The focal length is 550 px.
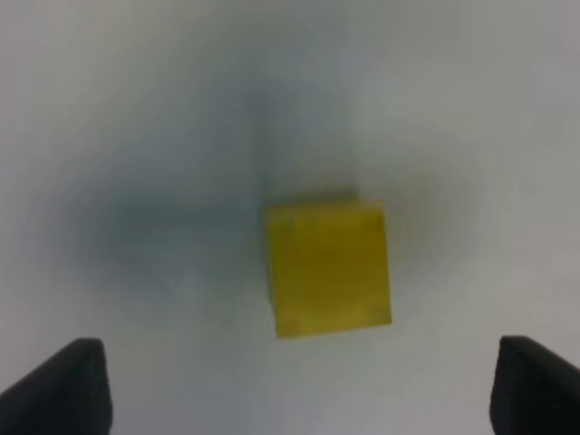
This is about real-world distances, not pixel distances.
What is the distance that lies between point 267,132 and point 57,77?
80 millimetres

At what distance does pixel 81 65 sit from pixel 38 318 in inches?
3.83

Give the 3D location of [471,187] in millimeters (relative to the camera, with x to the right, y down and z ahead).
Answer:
(72, -11, 218)

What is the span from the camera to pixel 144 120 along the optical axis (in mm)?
208

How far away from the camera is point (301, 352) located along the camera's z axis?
0.22 m

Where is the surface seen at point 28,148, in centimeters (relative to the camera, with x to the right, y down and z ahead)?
(-9.7, -2.5, 20.7)

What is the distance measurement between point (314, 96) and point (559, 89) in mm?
96

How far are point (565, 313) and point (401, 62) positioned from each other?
0.396ft

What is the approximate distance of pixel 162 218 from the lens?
21.3cm

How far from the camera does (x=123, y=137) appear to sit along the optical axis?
209 millimetres

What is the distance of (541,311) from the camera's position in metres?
0.23

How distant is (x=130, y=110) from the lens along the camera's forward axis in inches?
8.18

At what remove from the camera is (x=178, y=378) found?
21.9 centimetres

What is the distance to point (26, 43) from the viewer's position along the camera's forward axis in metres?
0.20

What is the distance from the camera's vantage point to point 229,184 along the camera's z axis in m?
0.21

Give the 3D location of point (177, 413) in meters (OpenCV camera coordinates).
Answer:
(-0.045, 0.079, 0.221)

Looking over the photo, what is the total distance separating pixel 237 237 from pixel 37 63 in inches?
3.84

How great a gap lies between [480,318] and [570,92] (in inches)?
3.76
